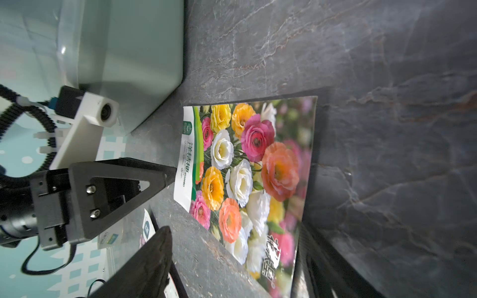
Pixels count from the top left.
If the gripper moves 8 centimetres in the direction it points, is it still short of the rose packet, or not? No.
